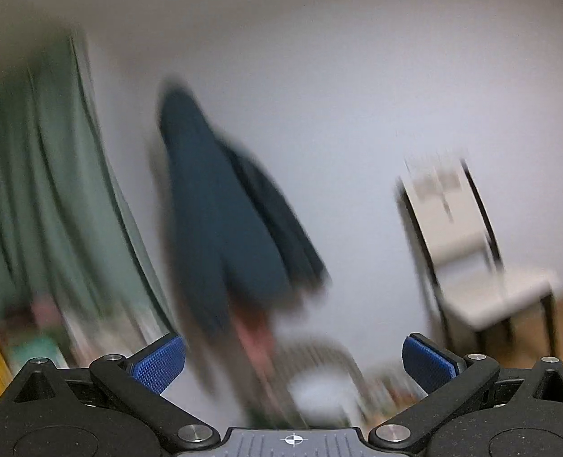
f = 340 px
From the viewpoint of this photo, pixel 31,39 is 1.1 m away.
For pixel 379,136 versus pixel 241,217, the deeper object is pixel 379,136.
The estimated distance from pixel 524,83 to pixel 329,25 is 1.1 m.
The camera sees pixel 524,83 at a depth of 1.4 m.
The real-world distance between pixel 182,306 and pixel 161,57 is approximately 1.3 m.
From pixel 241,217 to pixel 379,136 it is 0.8 m.
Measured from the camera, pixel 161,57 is 1.6 m away.
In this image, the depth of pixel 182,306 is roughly 1.4 m.
